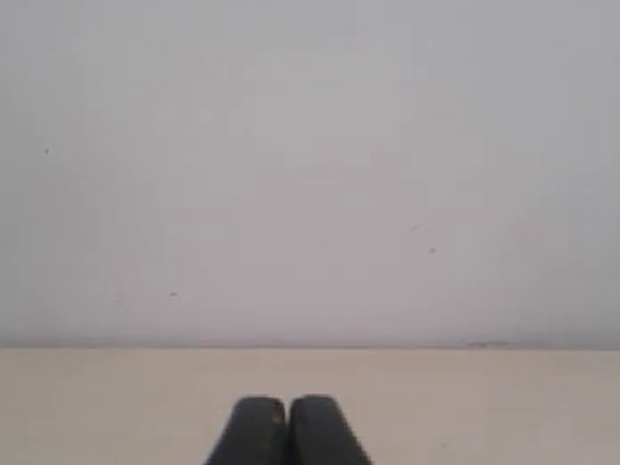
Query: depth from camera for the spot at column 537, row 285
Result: Approx. 0.690 m
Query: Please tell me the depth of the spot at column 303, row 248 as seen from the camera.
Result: Approx. 0.677 m
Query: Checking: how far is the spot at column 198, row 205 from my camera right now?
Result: Approx. 0.663 m
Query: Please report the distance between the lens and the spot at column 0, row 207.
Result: Approx. 0.667 m
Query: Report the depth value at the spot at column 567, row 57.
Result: Approx. 0.612 m
